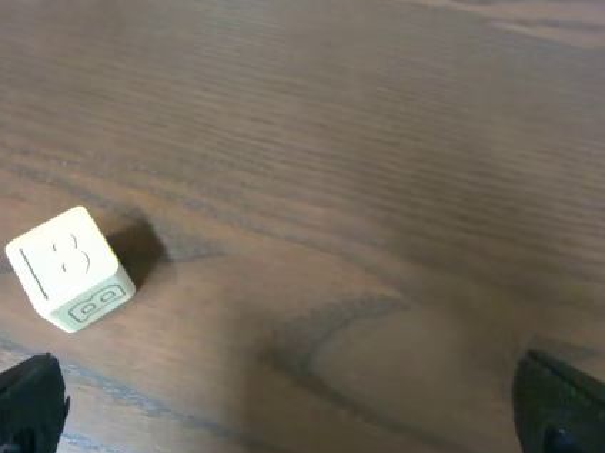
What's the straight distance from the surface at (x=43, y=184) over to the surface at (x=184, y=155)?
About 0.062 m.
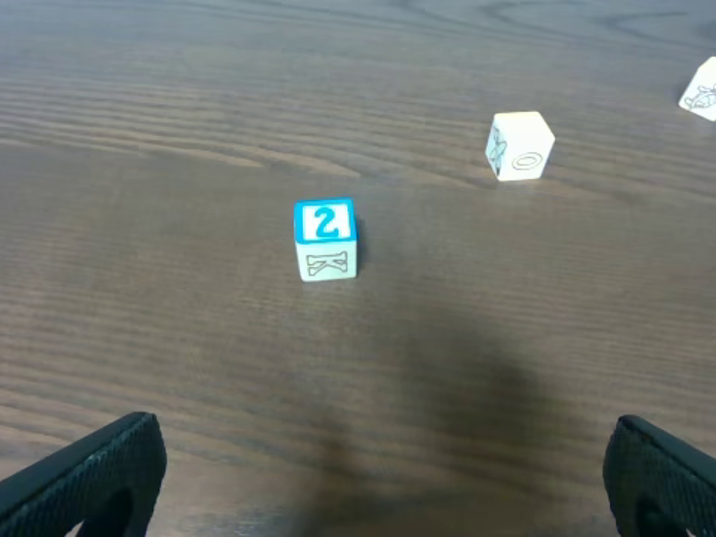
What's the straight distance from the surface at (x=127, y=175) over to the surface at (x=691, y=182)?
About 0.363 m.
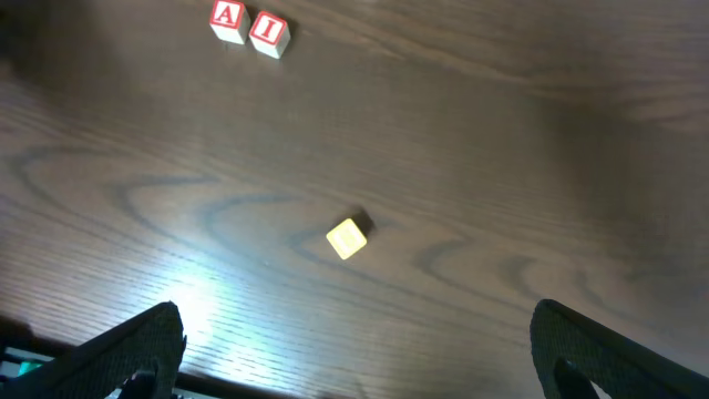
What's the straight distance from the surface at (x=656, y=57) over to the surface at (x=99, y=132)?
About 0.627 m.
